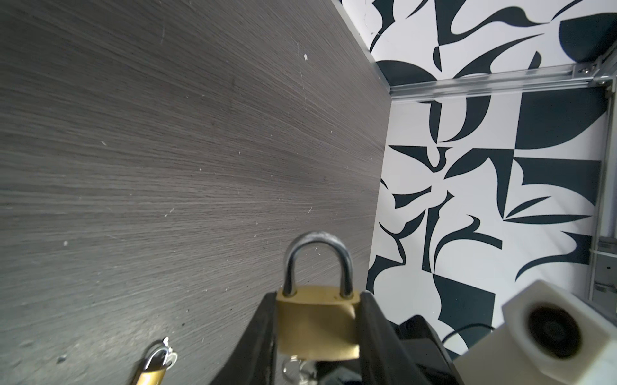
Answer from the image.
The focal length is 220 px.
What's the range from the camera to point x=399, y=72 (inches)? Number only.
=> 23.3
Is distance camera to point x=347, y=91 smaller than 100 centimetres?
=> Yes
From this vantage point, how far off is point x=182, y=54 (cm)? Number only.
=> 17.8
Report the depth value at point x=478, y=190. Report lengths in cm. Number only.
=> 54.9
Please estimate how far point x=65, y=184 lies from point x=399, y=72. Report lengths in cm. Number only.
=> 66.2
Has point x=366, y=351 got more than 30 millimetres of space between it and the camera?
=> Yes
